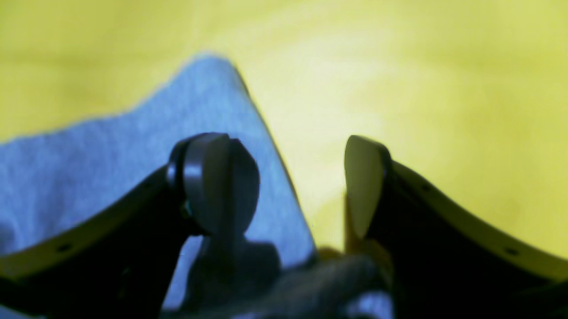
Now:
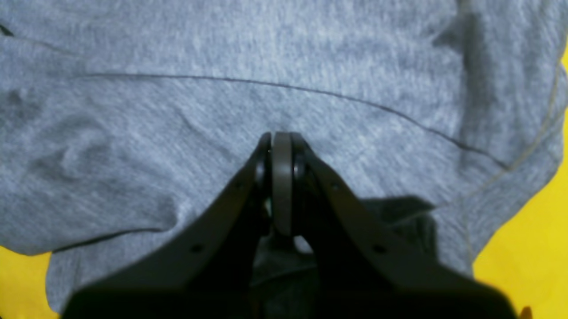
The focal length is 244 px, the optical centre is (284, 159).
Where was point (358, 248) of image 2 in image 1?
on the gripper
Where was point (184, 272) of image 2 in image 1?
on the gripper
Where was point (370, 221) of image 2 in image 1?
on the gripper
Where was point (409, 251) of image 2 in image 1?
on the gripper
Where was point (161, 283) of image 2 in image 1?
on the gripper
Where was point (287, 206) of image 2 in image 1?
moved
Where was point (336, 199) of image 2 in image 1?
on the gripper
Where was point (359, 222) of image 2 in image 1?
on the gripper
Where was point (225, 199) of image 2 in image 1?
on the gripper
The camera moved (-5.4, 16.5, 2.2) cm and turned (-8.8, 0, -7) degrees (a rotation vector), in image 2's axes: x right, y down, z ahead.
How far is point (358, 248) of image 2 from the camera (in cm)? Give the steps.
Match in image 1: it moves with the camera, so can't triangulate
Estimated depth ≈ 5.8 cm
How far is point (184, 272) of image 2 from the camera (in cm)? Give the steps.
Match in image 1: it moves with the camera, so can't triangulate
Estimated depth ≈ 5.0 cm
